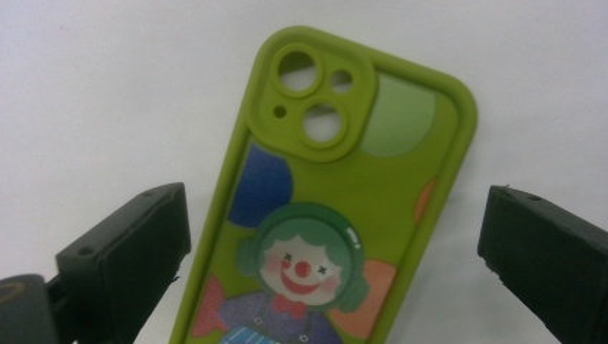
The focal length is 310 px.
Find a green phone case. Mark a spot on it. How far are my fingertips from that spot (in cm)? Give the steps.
Where the fingertips would meet: at (328, 190), depth ≈ 11.2 cm
Green phone case: at (400, 178), depth ≈ 10.6 cm
Forward = object depth - fingertip depth = 10.6 - 11.2 = -0.6 cm
Right of the fingertips ≈ 2.4 cm
Down from the fingertips ≈ -0.4 cm
Total distance = √(forward² + right² + down²) = √((-0.6)² + 2.4² + (-0.4)²) = 2.5 cm
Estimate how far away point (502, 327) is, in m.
0.123
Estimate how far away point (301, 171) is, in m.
0.108
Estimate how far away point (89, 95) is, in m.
0.125
